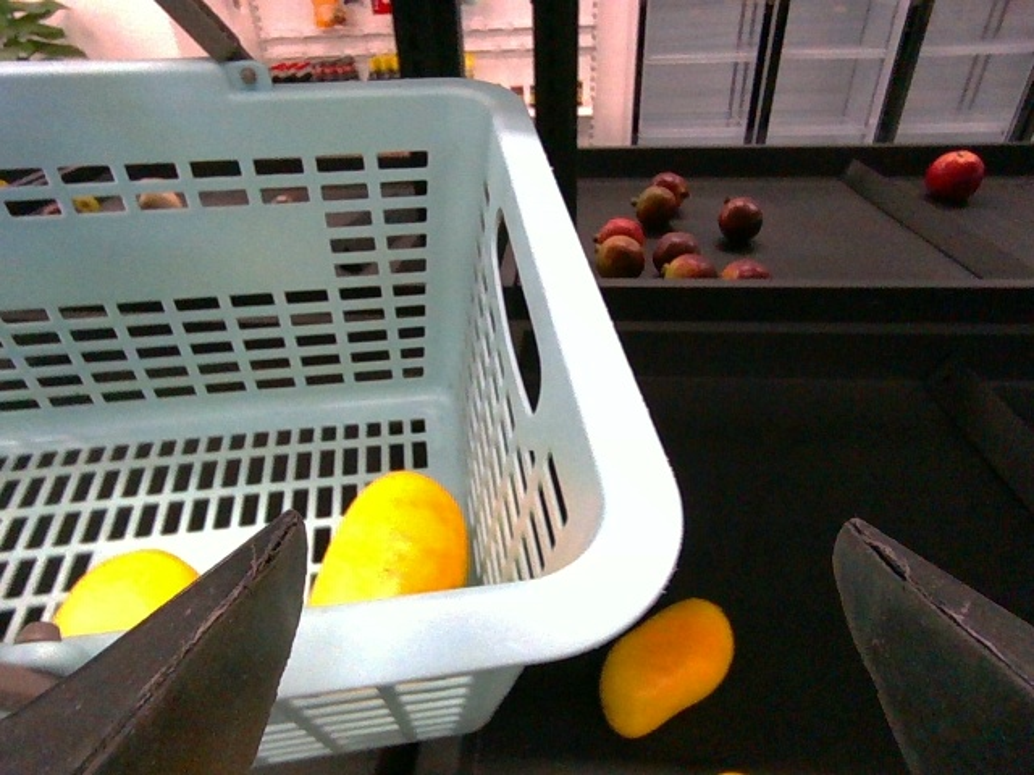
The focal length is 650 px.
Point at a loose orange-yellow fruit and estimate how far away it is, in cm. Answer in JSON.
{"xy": [666, 667], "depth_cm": 39.3}
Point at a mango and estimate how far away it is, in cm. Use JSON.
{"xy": [395, 538], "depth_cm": 25.6}
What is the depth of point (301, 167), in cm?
32.7
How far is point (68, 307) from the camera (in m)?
0.339
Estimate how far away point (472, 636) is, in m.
0.119
